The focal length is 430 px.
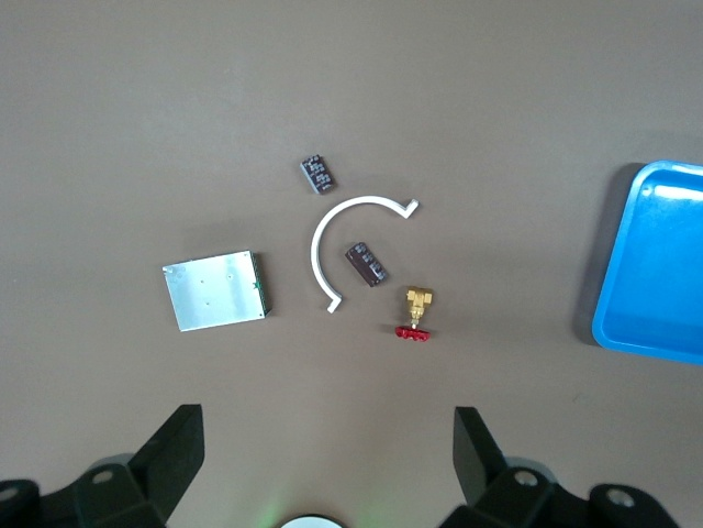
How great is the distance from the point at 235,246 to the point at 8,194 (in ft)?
1.140

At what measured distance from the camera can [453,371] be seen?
0.648 metres

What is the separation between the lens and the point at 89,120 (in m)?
0.601

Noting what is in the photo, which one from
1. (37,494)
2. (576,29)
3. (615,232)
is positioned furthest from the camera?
(615,232)

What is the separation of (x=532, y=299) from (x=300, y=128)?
0.414m

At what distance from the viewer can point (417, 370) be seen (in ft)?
2.134

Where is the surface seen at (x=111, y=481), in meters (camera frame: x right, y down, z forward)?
(-0.060, 0.053, 0.105)

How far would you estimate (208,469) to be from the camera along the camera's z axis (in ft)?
2.297

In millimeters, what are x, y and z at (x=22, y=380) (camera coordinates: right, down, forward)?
(-538, 180, 683)

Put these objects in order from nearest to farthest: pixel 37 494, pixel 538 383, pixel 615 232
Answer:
1. pixel 37 494
2. pixel 615 232
3. pixel 538 383

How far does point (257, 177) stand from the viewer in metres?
0.606

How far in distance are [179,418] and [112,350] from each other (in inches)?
24.60

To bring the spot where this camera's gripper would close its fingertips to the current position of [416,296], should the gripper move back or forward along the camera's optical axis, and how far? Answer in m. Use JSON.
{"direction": "forward", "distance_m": 0.440}

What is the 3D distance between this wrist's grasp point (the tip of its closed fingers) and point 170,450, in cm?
5.9

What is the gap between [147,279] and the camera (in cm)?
64.2

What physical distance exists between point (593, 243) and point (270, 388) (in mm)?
526

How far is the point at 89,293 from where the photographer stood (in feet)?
2.135

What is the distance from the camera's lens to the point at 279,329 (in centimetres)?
64.9

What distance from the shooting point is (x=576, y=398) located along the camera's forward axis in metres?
0.647

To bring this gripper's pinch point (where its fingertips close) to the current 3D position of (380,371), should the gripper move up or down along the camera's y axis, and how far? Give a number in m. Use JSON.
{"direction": "down", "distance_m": 0.095}

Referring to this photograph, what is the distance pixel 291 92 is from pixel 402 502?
655 mm

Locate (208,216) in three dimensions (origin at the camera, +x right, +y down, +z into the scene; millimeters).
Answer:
(-214, -76, 620)

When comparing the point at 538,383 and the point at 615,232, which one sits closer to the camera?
the point at 615,232

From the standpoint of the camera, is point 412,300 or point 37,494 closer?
point 37,494

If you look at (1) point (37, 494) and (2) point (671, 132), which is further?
(2) point (671, 132)

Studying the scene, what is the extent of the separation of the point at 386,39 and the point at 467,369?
1.584ft

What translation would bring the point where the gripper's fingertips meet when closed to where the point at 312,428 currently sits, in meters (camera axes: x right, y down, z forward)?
(-0.057, 0.192, 0.513)
